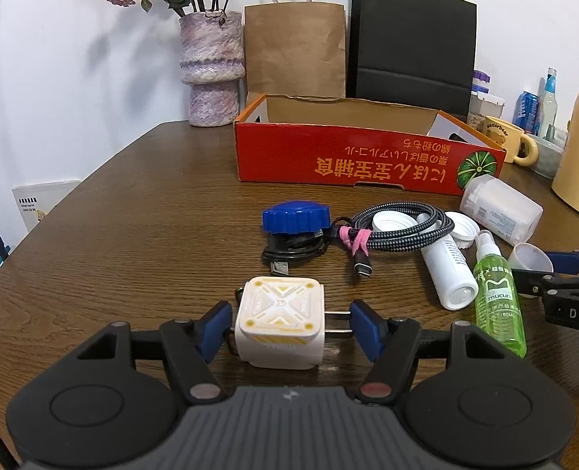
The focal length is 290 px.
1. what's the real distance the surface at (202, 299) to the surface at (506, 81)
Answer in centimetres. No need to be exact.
86
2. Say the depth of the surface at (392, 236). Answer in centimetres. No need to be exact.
21
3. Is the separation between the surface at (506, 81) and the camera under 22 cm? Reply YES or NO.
NO
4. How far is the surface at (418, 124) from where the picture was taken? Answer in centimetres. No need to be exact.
48
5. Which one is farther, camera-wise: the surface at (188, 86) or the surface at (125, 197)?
surface at (188, 86)
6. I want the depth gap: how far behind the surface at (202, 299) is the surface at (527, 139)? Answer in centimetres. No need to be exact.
24
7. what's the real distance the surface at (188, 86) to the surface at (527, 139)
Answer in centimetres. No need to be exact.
76
